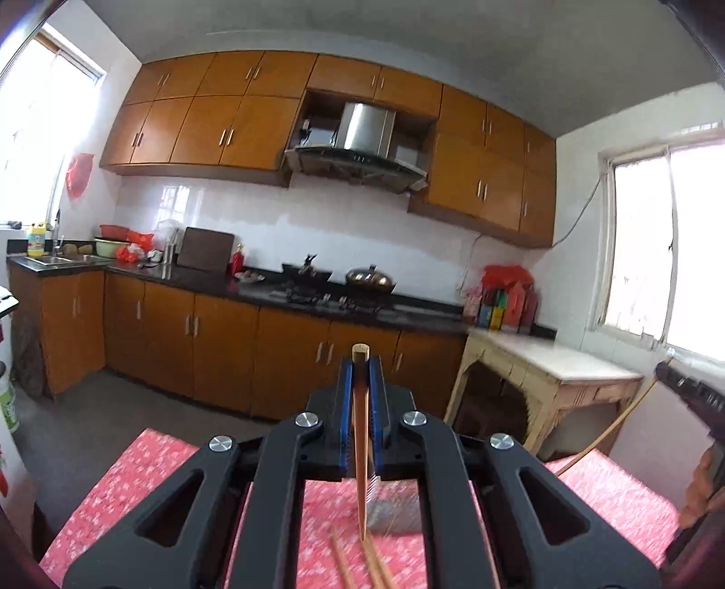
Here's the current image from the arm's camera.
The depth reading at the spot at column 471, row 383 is 1.46 metres.
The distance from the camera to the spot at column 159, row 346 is 1.28 metres.
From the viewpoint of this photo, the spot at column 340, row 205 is 1.87 metres away.
